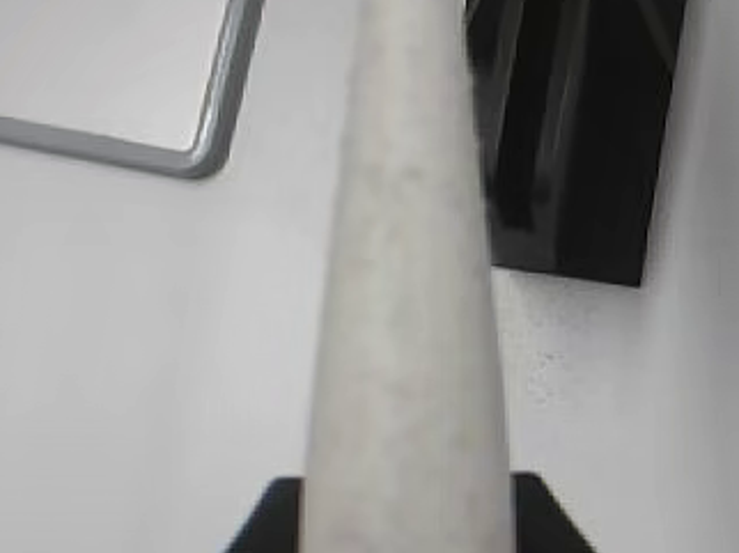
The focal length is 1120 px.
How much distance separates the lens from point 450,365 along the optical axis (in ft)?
0.33

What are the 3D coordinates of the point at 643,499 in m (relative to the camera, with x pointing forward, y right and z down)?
(0.385, 0.095, 0.077)

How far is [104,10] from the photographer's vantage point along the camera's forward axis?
0.44 meters

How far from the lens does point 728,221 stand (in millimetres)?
394

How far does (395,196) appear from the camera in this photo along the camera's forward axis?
11.1 centimetres

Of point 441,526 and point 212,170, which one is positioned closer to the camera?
point 441,526

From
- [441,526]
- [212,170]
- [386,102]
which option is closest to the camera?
[441,526]

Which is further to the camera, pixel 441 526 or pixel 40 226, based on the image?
pixel 40 226

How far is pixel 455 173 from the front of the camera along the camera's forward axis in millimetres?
116

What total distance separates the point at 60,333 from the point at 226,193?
8.2 centimetres

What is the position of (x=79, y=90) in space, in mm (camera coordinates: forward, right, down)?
(440, -110, -70)

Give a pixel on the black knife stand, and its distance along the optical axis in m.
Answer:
(584, 26), 0.313 m

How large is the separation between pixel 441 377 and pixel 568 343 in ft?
1.00

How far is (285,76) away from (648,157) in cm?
13.9

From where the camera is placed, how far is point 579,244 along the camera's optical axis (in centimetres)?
39.8

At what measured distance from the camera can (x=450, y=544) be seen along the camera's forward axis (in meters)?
0.09

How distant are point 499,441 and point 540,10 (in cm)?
21.7

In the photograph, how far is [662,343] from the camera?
0.39m
